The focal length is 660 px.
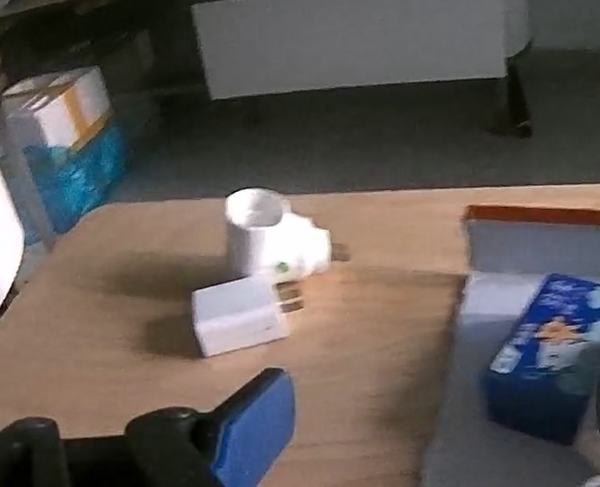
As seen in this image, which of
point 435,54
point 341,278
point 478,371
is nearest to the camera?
point 478,371

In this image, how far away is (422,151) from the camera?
1.346m

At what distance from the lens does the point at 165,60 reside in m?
1.631

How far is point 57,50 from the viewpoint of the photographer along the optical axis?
1507 mm

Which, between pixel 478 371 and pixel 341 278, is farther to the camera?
pixel 341 278

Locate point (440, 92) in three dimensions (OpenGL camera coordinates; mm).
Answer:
(342, 378, -1577)

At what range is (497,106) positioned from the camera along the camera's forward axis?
145.1 centimetres

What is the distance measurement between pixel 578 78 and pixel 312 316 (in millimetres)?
1379

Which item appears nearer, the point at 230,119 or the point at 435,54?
the point at 435,54

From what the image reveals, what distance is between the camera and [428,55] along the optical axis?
3.878ft

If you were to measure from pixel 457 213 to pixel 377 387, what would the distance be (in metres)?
0.170

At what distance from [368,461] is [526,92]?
1.383 m

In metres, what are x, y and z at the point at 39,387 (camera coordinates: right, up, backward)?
(-0.170, -0.091, -0.391)

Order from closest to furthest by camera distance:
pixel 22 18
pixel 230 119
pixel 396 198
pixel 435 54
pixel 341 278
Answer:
pixel 341 278, pixel 396 198, pixel 435 54, pixel 22 18, pixel 230 119

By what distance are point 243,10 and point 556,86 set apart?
799 millimetres

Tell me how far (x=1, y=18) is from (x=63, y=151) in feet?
1.439

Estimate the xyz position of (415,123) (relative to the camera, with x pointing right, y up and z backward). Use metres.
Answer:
(0.258, 0.272, -1.454)

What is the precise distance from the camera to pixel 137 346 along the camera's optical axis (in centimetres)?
40.9

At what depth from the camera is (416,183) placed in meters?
1.241

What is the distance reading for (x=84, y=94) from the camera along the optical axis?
1.366m

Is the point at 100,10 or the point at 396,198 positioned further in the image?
the point at 100,10

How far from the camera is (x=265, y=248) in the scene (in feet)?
1.299

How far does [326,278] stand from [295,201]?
0.108 meters
